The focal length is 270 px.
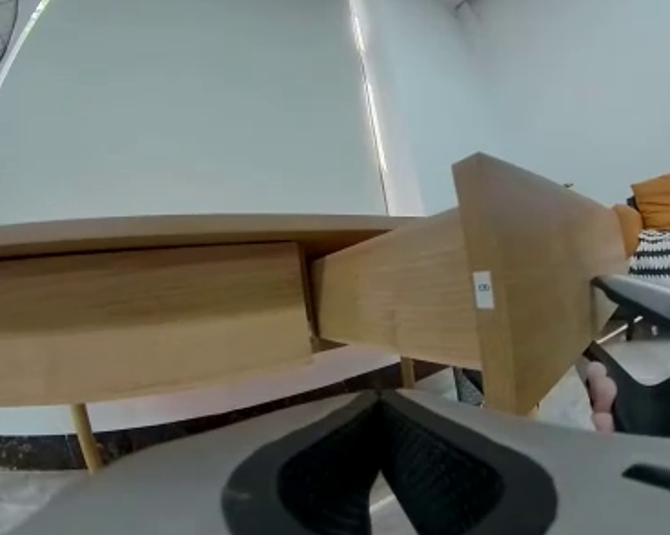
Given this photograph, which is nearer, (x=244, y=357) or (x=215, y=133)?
(x=244, y=357)

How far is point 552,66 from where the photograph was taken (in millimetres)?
1209

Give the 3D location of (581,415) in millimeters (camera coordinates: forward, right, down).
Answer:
(442, 553, 353)

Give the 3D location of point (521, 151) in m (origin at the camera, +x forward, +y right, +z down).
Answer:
(1.508, 1.238, -0.784)

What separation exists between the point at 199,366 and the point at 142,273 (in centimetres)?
8.6

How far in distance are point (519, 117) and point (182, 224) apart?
212.6 centimetres

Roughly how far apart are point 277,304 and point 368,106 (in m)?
1.427

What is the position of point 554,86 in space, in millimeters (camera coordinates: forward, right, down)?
(1234, 1382, -1180)

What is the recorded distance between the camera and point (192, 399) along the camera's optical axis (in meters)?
0.656

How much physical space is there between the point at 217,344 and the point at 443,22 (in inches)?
99.64

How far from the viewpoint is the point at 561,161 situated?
1289 mm

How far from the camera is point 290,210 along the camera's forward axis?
106.3 centimetres

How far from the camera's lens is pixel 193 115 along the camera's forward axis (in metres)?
0.933

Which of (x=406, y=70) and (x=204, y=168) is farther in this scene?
(x=406, y=70)

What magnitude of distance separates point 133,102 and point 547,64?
7.561ft

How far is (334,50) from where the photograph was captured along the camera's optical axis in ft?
4.244

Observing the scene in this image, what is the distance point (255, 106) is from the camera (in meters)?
1.051

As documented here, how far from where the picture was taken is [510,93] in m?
1.504

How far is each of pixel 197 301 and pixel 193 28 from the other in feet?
4.718

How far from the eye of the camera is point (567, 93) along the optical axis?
1.174 meters

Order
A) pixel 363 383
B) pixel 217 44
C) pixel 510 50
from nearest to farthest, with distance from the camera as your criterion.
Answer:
pixel 363 383
pixel 217 44
pixel 510 50

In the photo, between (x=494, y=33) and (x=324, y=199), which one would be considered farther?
(x=494, y=33)

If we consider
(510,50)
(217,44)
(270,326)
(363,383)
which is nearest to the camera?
(270,326)
